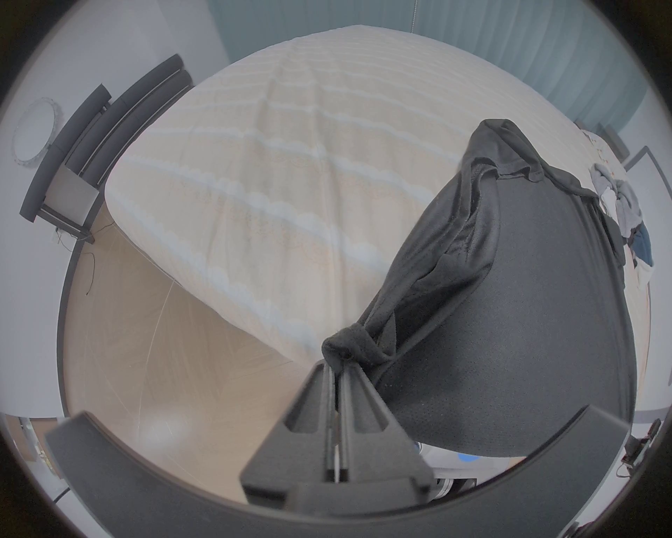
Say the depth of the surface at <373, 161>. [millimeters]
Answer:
Roughly 155 mm from the viewpoint.
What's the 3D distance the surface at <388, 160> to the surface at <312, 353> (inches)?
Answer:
My estimate is 7.1 in.
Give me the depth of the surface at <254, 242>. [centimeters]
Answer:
Roughly 13.7 cm from the viewpoint.
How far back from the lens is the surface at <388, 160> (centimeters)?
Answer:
It's roughly 15.5 cm from the lens.
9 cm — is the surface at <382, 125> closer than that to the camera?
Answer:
no
